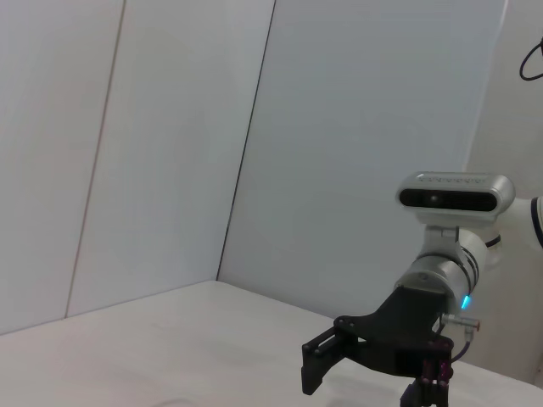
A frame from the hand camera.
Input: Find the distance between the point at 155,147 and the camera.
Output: 0.718 m or so.
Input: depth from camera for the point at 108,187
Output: Approximately 0.649 m.
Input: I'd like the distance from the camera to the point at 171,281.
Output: Estimated at 0.852 m.
